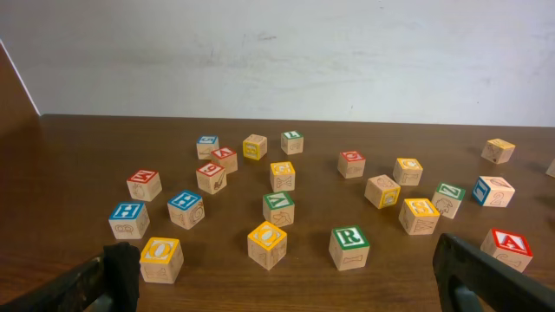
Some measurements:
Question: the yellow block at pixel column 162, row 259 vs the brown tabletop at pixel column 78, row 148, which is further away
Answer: brown tabletop

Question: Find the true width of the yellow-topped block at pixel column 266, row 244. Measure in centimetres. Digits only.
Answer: 4.6

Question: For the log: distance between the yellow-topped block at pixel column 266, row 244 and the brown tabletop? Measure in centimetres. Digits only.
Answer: 43.3

